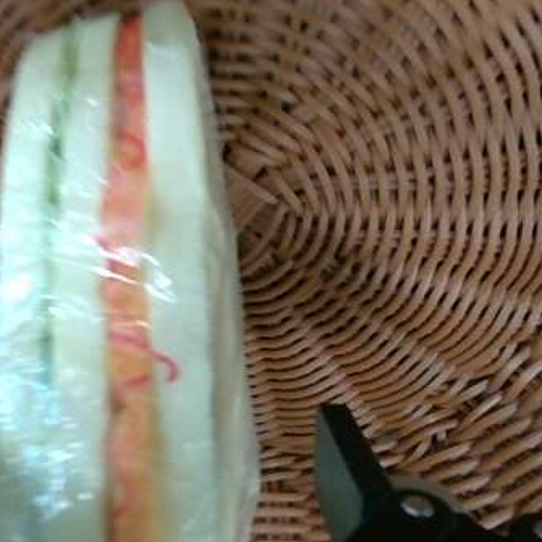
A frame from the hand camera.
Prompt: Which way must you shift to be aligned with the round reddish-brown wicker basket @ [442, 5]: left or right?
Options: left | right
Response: right

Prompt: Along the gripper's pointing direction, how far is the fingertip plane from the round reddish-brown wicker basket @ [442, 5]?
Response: 0.016 meters

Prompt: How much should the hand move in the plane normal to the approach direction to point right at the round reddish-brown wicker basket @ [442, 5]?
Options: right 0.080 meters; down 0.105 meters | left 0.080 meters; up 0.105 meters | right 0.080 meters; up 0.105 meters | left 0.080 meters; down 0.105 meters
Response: right 0.080 meters; up 0.105 meters

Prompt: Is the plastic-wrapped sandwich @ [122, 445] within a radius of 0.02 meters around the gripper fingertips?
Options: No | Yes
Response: No

